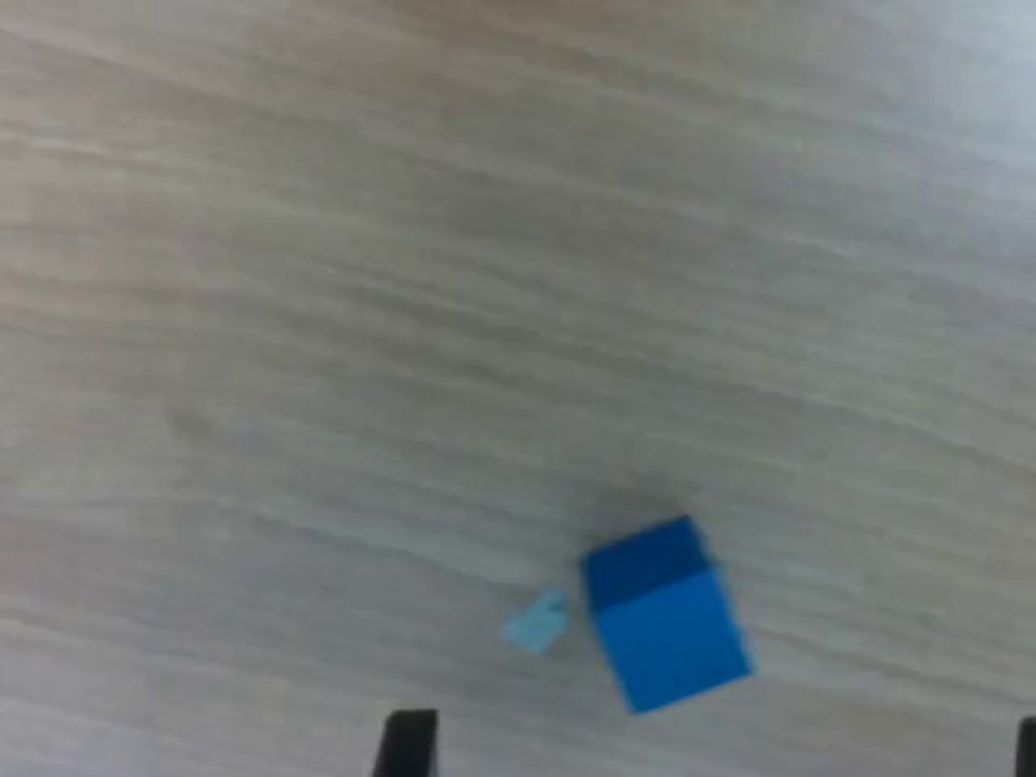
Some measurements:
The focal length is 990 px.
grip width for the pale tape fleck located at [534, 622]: 1.0 centimetres.
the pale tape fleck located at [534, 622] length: 1.5 centimetres.
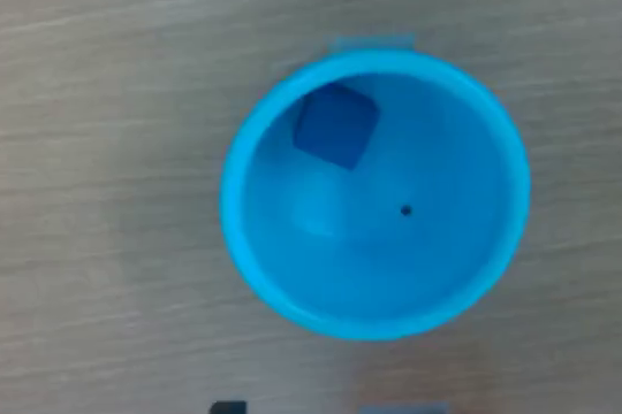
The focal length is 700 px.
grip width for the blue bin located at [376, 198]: 10.0 centimetres.
